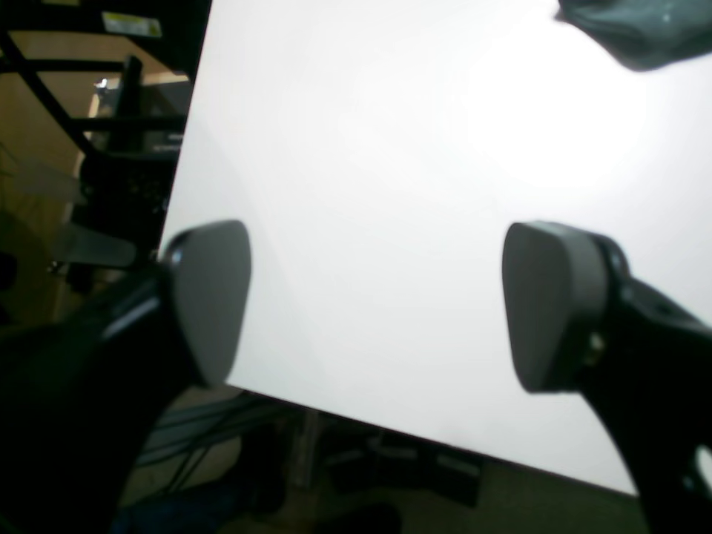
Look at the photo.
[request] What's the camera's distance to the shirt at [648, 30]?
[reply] The depth is 0.193 metres.
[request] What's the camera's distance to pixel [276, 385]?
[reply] The depth is 0.259 metres.
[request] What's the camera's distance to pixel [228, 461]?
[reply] The depth is 1.129 metres.
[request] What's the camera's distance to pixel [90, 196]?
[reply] The depth is 1.028 metres.
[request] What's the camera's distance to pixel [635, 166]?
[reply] The depth is 0.191 metres.
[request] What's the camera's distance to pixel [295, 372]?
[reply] The depth is 0.254 metres.
